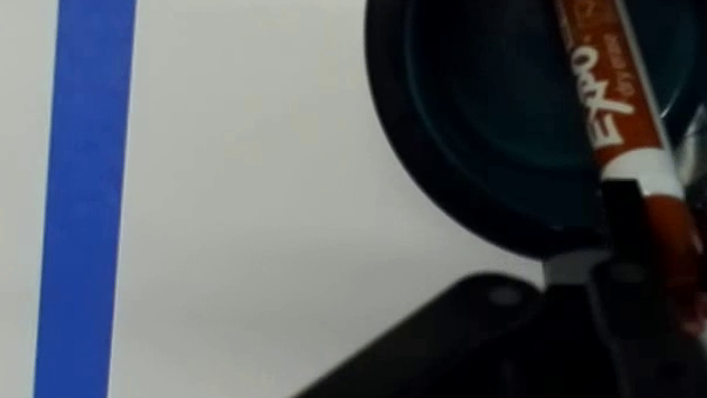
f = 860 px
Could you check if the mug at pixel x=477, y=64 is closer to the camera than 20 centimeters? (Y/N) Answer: N
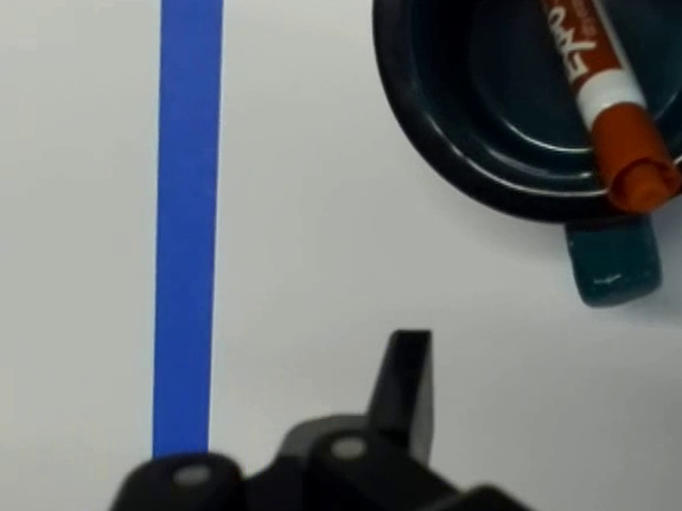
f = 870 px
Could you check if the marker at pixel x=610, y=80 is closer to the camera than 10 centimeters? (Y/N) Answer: N
